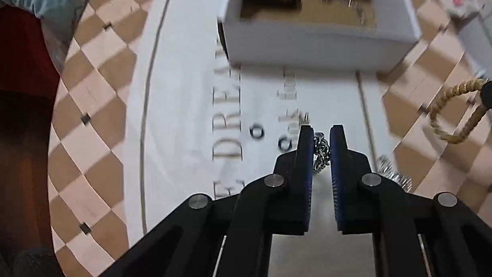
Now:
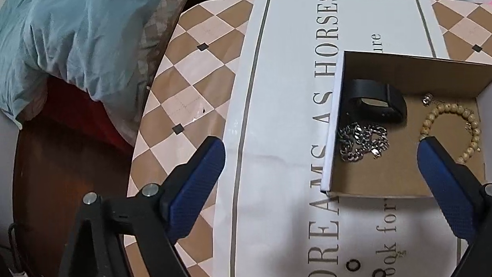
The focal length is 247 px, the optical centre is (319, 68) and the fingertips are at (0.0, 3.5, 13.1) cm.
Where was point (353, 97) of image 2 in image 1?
out of view
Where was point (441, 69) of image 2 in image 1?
out of view
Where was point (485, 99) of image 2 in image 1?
out of view
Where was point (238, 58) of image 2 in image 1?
out of view
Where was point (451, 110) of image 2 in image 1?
[346, 4]
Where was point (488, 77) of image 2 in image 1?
out of view
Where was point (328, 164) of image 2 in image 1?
out of view
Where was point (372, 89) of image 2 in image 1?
out of view
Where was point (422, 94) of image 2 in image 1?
out of view
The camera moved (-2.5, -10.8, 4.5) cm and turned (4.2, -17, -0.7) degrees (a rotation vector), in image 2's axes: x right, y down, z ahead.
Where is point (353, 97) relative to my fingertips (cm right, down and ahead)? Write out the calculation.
Match in image 1: out of view, so can't triangulate
Depth: about 20.5 cm
Right of the camera = (x - centre x) * depth / focal length = (353 - 319) * 20.5 / 247 = 2.8 cm
Down from the camera = (y - centre y) * depth / focal length = (97 - 68) * 20.5 / 247 = 2.4 cm
Offset = (right, down, depth) - fingertips = (2.8, 2.4, 20.5) - (0.0, 3.5, 13.1) = (2.8, -1.1, 7.4) cm
Is that point where the fingertips would close? no
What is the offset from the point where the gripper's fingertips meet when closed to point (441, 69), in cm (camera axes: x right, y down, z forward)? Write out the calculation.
Match in image 1: out of view, so can't triangulate
Depth: about 21.6 cm
Right of the camera: about 11.8 cm
Down from the camera: about 0.1 cm
Offset = (right, down, depth) - fingertips = (11.8, 0.1, 21.6) - (0.0, 3.5, 13.1) = (11.8, -3.4, 8.5) cm
Is that point where the fingertips would close? no
